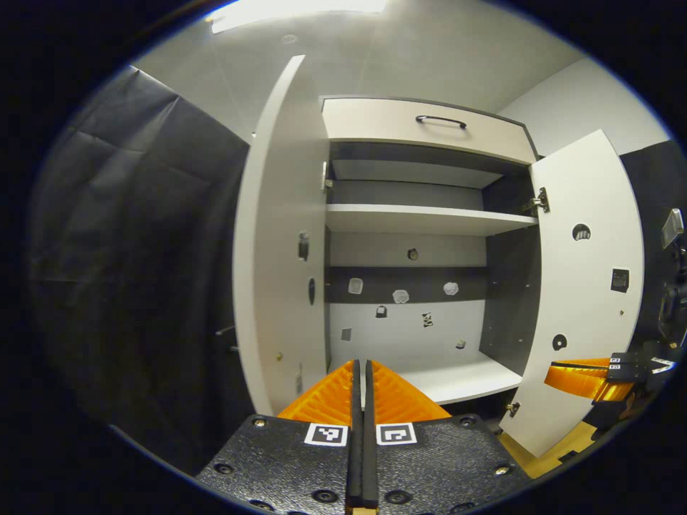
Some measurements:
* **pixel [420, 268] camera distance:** 9.9in
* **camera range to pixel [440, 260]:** 9.8in
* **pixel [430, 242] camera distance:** 9.8in
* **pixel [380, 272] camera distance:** 10.0in
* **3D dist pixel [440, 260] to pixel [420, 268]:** 1.1in
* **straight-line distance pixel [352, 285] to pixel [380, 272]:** 1.4in
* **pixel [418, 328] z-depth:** 9.9in
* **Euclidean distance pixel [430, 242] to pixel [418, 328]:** 4.6in
